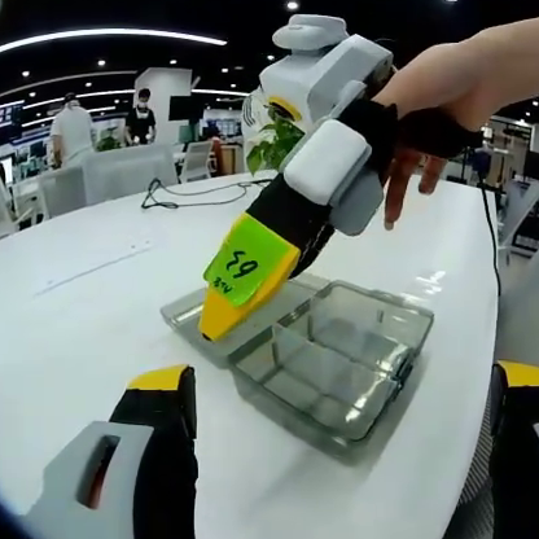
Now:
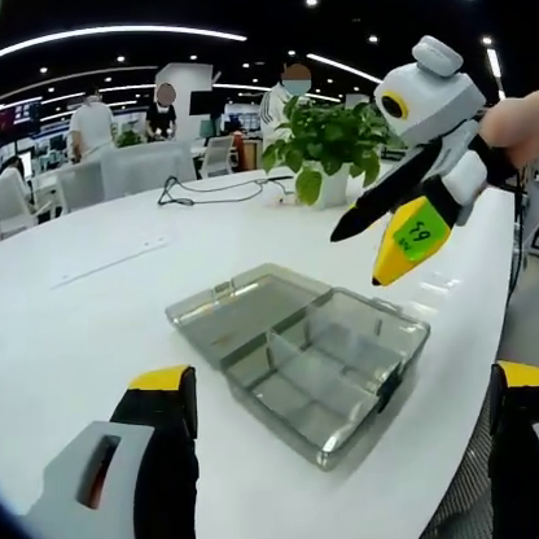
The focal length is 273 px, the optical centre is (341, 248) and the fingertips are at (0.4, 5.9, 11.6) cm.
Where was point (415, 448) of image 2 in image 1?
[431, 434]
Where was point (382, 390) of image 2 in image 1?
[399, 375]
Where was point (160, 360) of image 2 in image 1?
[158, 360]
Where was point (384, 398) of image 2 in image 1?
[400, 384]
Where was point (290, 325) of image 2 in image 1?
[294, 319]
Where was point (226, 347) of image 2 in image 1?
[229, 345]
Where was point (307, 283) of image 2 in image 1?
[305, 278]
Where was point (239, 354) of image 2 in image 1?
[244, 350]
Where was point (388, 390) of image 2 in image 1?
[403, 376]
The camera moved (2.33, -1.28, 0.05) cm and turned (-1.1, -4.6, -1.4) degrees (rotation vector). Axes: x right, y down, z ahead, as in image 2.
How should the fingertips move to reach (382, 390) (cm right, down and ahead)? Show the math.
Same point in image 1: (399, 375)
Lens distortion: significant, but it mostly cancels in the depth
With the camera's turn undone = (399, 375) rotated by (1.1, 4.6, 1.4) degrees = (419, 373)
Parallax in x = 419 - 382 = 37 px
Pixels from centre = 419 - 341 = 78 px
Depth = (focal length * move right - pixels from centre * move ahead) / parallax = (273 * 2.33 - 78 * 0.05) / 37 = (636.09 - 3.9) / 37 = 632.19 / 37 = 17.1 cm
Right of the camera: about 2.9 cm
Down from the camera: about 10.0 cm
From the fingertips = (right, down, depth) - fingertips = (2.9, 10.0, 17.1) - (0.4, 5.9, 11.6) = (2.5, 4.1, 5.5) cm
Between the fingers? no
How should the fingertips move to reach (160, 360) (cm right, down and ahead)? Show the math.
Same point in image 1: (158, 360)
Lens distortion: too large to triangulate
Depth: about 21.9 cm
Right of the camera: about -18.7 cm
Down from the camera: about 11.6 cm
From the fingertips = (right, down, depth) - fingertips = (-18.7, 11.6, 21.9) - (0.4, 5.9, 11.6) = (-19.1, 5.7, 10.3) cm
Between the fingers? no
